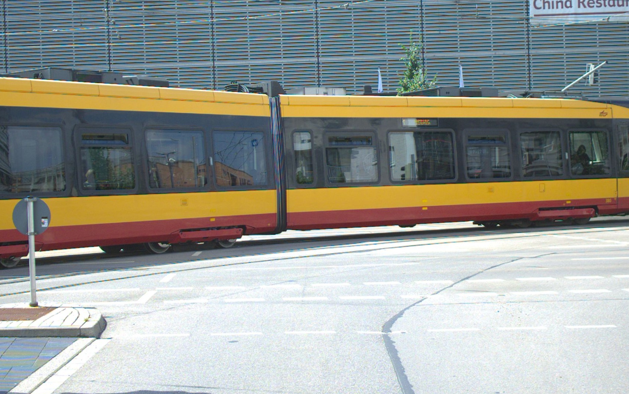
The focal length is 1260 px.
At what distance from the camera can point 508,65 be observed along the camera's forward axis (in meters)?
64.4

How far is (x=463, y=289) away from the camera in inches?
638

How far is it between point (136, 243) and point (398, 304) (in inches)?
419

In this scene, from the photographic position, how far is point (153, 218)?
2443 centimetres

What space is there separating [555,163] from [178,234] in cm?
1336

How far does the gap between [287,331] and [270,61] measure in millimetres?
53187

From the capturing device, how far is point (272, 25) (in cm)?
6496

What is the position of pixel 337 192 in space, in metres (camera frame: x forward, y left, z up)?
(28.74, -0.52, 0.10)

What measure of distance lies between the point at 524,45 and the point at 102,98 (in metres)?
43.6

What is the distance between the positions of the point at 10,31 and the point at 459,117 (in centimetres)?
4024

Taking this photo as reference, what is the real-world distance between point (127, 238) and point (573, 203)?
1345 centimetres

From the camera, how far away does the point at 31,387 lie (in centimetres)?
913

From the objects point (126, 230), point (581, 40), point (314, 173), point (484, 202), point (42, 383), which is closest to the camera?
point (42, 383)

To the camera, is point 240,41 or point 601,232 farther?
point 240,41

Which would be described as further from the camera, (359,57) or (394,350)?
(359,57)

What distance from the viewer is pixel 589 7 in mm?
64065

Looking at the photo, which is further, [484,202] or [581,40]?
[581,40]

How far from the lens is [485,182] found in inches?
1223

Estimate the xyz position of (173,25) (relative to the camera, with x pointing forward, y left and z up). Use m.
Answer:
(64.93, 7.25, 8.72)

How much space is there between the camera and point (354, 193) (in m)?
28.9

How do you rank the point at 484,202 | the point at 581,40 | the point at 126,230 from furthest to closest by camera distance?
the point at 581,40, the point at 484,202, the point at 126,230

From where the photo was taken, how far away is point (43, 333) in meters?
11.7

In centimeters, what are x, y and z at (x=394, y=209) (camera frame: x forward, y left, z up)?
(2959, -187, -29)
